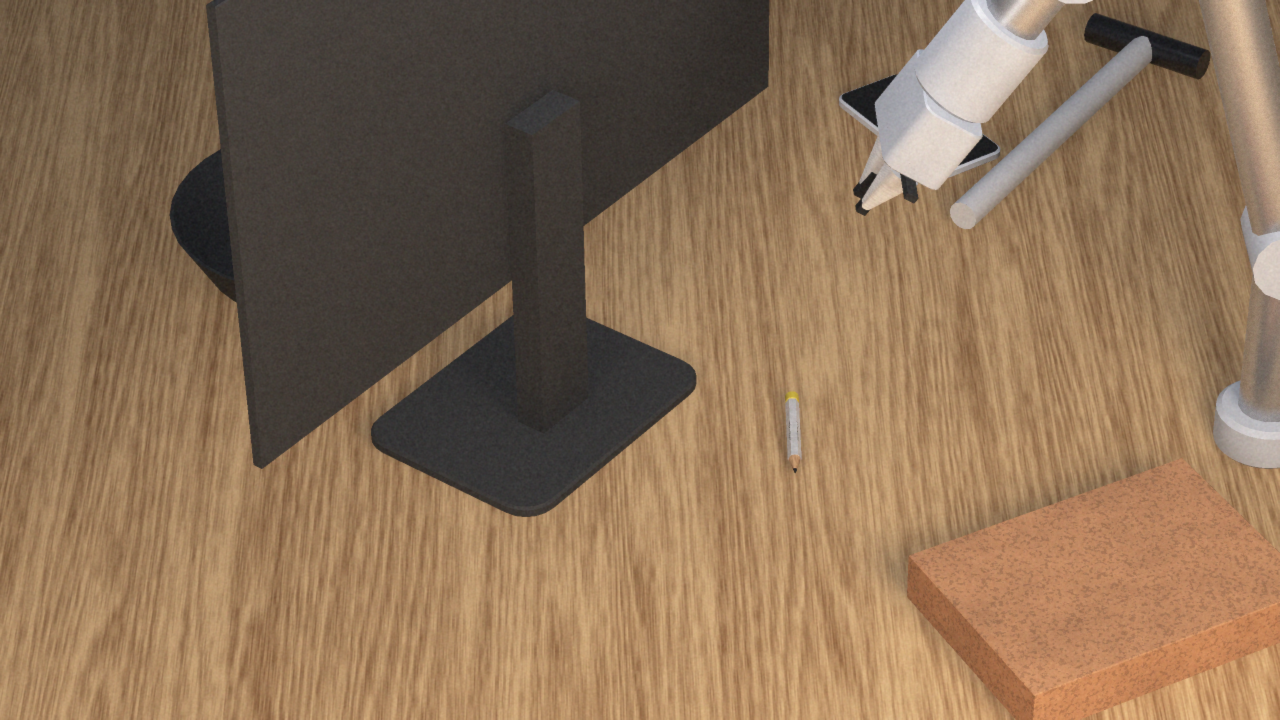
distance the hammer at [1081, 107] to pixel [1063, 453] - 0.44 meters
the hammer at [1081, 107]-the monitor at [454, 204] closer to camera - The monitor
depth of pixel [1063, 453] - 2.65 meters
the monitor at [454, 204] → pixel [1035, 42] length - 0.42 meters
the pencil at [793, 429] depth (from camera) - 2.66 meters
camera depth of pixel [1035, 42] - 2.43 meters
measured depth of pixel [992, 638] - 2.43 meters
